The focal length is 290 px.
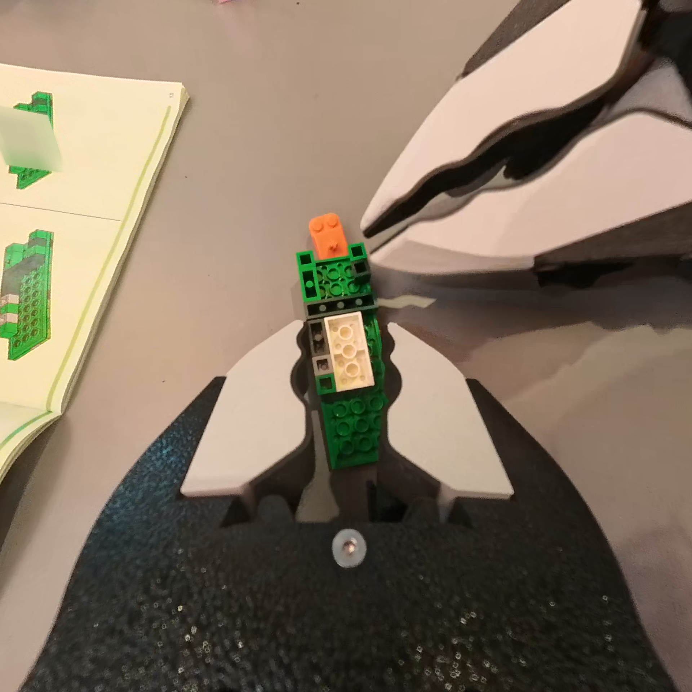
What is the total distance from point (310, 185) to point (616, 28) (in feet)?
0.430

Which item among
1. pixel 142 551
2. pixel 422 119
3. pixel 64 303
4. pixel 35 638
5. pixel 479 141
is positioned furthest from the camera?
pixel 422 119

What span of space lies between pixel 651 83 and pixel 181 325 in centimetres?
19.6

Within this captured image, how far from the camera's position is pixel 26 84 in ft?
0.597

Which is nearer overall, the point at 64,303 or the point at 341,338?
the point at 341,338

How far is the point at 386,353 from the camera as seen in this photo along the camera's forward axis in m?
0.125

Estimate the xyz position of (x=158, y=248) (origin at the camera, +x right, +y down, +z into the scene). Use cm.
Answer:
(-10.2, -5.3, 15.8)

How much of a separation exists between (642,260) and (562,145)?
110 mm

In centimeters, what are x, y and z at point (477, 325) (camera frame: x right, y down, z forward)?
(6.8, -1.0, 14.9)

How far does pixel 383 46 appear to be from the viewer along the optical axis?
19.7 cm

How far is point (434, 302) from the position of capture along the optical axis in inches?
5.99

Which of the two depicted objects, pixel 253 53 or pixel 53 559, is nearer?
pixel 53 559

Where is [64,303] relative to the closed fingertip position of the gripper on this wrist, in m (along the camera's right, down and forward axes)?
(-0.142, -0.013, 0.002)

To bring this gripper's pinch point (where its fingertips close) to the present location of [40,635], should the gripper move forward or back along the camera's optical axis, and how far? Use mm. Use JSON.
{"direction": "back", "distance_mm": 30}

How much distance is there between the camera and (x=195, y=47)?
0.194 metres

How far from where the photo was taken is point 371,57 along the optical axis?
7.67 inches

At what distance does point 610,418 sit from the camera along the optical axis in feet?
0.453

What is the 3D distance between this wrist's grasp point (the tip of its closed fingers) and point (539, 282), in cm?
10.7

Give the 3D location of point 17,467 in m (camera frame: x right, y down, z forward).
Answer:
(-0.146, 0.054, 0.129)

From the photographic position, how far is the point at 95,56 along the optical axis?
0.191 m

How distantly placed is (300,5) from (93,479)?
32.0 cm

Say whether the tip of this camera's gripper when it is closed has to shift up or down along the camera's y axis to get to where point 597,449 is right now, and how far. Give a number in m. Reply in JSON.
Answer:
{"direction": "down", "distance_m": 0.057}

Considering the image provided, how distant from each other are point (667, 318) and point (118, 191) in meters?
0.304

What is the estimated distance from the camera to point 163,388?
13.9cm

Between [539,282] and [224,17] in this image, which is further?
[224,17]

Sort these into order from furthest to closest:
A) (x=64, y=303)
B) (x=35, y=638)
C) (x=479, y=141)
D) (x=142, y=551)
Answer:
(x=64, y=303)
(x=35, y=638)
(x=479, y=141)
(x=142, y=551)

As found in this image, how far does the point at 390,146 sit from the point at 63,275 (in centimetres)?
19.5
